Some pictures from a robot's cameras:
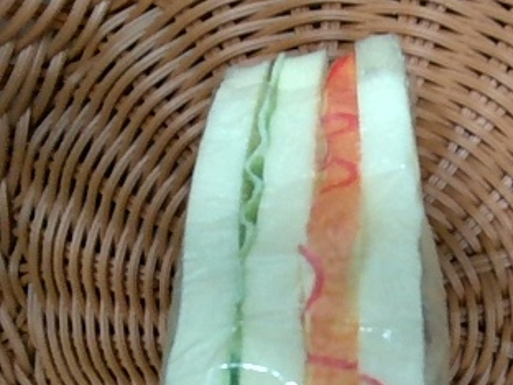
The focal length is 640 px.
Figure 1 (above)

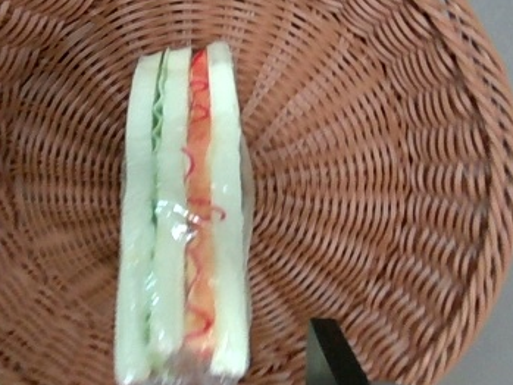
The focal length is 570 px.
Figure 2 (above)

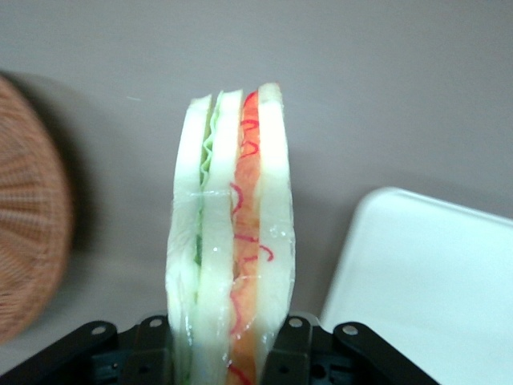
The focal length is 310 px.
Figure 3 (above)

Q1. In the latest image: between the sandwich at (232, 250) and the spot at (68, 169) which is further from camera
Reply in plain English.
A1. Of the two, the sandwich at (232, 250) and the spot at (68, 169), the farther is the spot at (68, 169).

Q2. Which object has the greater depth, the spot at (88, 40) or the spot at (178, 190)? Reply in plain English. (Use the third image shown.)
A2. Out of the spot at (88, 40) and the spot at (178, 190), the one further from the camera is the spot at (88, 40).

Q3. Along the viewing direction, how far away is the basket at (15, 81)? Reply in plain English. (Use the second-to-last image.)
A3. The distance between the lens and the basket at (15, 81) is 28.6 cm.

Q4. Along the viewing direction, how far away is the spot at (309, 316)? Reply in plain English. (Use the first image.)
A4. The range from the camera to the spot at (309, 316) is 11.6 cm.

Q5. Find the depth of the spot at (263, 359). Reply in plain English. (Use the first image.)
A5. In camera coordinates, the spot at (263, 359) has a depth of 11.4 cm.

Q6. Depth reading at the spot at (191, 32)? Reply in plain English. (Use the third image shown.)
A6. The z-distance from the camera to the spot at (191, 32) is 29.4 cm.

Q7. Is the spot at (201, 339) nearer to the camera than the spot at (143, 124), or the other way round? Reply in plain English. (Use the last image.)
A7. Of the spot at (143, 124) and the spot at (201, 339), nearest the camera position is the spot at (201, 339).

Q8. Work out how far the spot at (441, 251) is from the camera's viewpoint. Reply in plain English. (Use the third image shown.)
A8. Seen from the camera, the spot at (441, 251) lies at a depth of 30.7 cm.

